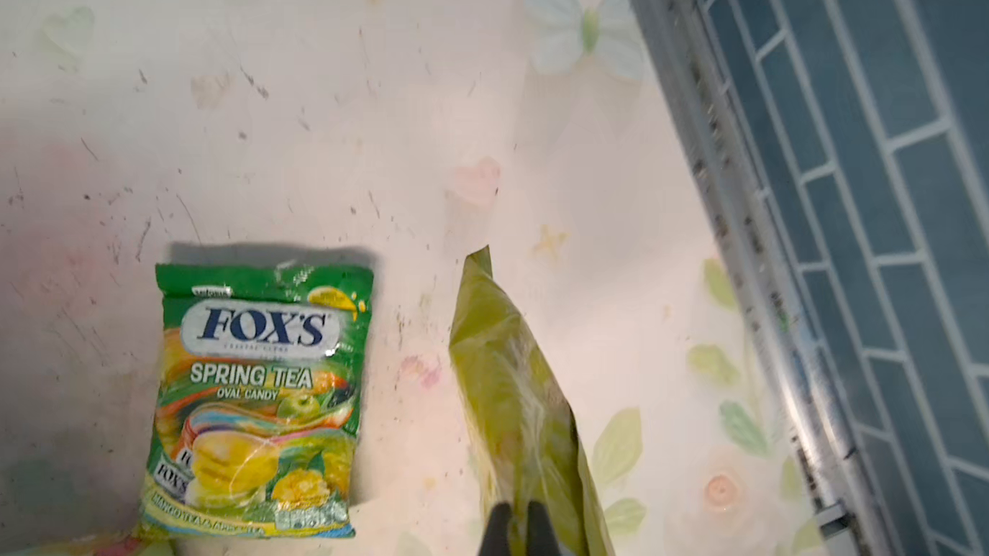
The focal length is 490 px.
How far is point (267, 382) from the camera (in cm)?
29.4
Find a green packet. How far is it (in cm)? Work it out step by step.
Position in the image: (264, 342)
Edges: (157, 395), (360, 409)
Size in pixels = √((360 - 157)² + (409 - 395)²) = 203 px
Actual size ≈ 12.0 cm
Distance = focal length · actual size / size in pixels = 490 · 12.0 / 203 = 29.0 cm
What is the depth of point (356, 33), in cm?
35.7
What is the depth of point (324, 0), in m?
0.36
